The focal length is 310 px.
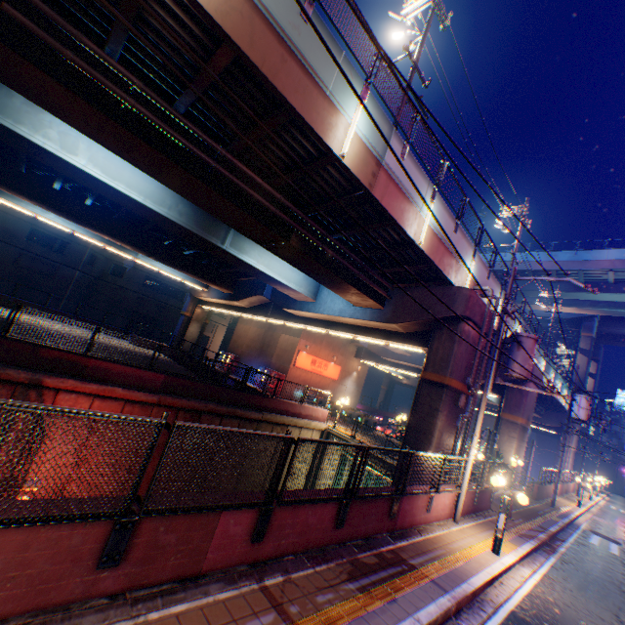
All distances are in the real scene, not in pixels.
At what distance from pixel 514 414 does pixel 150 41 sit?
2859cm

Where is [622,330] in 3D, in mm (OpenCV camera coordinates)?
(47594, 2773, 47969)

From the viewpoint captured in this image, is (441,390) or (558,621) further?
(441,390)

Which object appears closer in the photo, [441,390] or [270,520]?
[270,520]

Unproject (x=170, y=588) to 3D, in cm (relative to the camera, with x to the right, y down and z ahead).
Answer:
(-195, 378, 429)

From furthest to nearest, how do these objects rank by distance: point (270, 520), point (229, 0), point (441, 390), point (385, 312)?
point (385, 312) → point (441, 390) → point (229, 0) → point (270, 520)

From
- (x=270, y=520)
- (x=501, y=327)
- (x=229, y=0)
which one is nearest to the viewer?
(x=270, y=520)

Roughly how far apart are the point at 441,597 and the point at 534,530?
10856 millimetres

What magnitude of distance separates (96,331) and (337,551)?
1179 centimetres

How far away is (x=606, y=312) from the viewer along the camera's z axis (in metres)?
41.4

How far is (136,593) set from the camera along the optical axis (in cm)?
403

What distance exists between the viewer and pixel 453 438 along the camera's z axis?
47.1 ft

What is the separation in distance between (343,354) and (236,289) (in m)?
14.0

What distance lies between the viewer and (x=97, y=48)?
7434mm

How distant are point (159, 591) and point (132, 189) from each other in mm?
13848

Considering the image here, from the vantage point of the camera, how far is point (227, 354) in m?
37.2

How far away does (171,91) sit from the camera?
338 inches

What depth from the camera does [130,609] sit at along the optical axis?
12.5 ft

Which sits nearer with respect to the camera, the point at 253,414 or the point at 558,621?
the point at 558,621

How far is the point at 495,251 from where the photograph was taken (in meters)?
17.6

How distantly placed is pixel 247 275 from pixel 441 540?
76.8 feet

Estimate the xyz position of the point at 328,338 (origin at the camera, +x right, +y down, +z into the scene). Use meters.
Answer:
(1.72, 2.76, 33.31)

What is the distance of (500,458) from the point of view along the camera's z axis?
22.1 meters
